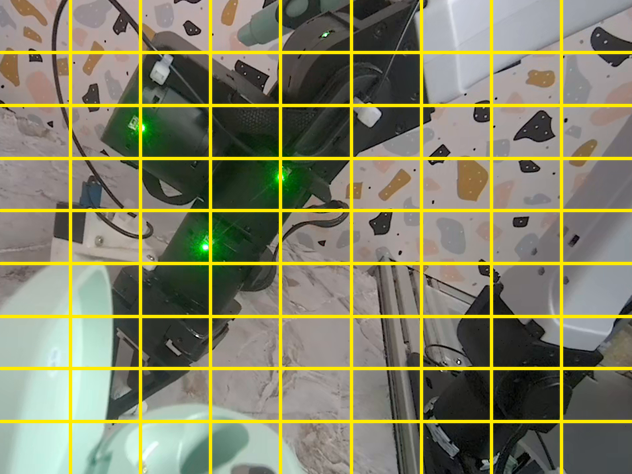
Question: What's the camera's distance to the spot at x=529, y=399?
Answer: about 40.4 centimetres

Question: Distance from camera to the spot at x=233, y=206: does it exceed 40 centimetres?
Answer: no

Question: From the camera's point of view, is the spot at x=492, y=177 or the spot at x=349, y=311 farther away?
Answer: the spot at x=492, y=177

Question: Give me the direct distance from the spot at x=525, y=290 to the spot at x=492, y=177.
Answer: about 34.9 centimetres

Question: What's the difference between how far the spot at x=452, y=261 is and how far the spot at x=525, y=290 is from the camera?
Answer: about 37.4 centimetres

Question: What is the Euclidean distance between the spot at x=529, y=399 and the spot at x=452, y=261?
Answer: about 38.0 centimetres

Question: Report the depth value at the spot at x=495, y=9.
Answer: about 24.8 centimetres

